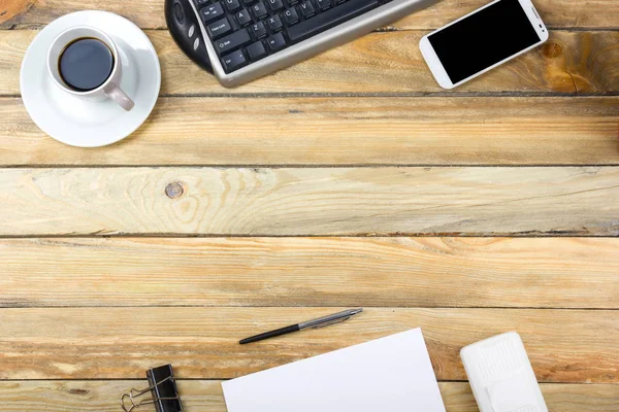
Along its longest axis, how long is the white coffee cup near (107, 84) (centimetres)? -> 10.5
Judging by the image, how wide do you think the black coffee in cup near (86, 64) is (centimetres)? -> 5.6
Set the gripper width for the white saucer: how wide is it (centimetres)? -> 14.7
